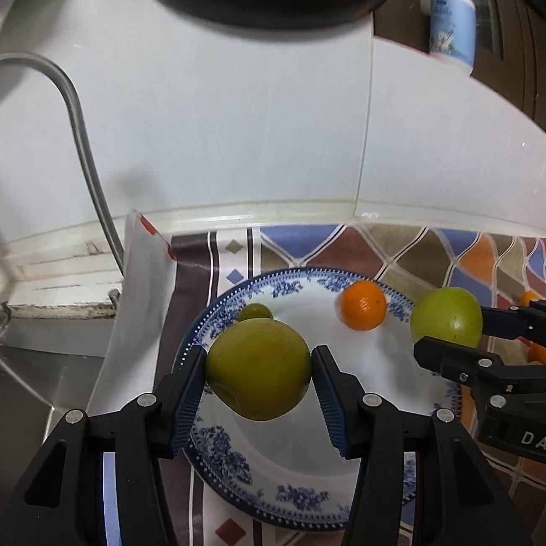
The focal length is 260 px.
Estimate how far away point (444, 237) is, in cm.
25.0
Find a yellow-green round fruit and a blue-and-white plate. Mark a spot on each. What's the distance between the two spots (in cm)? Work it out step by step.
Yellow-green round fruit: at (258, 370), depth ≈ 9.8 cm
Blue-and-white plate: at (295, 498), depth ≈ 10.8 cm
Difference across the image ≈ 8.9 cm
Depth difference = 10.8 − 9.8 = 1.0 cm
Straight-line distance = √(difference across the image² + depth difference²) = √(8.9² + 1.0²) = 9.0 cm
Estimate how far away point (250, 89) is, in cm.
17.5
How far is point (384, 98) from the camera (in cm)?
17.6
